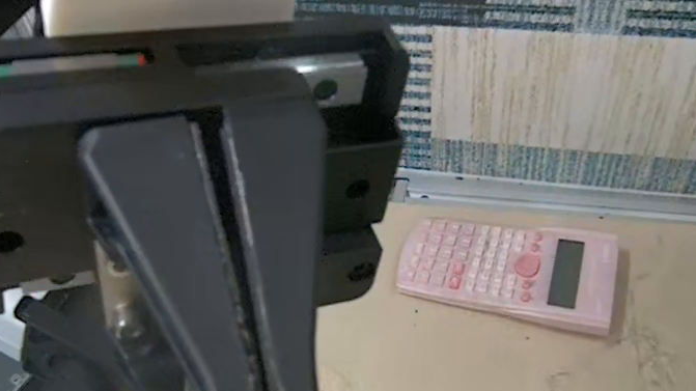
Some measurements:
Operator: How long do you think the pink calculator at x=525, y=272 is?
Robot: Roughly 157 mm.
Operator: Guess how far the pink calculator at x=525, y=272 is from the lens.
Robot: Roughly 516 mm.
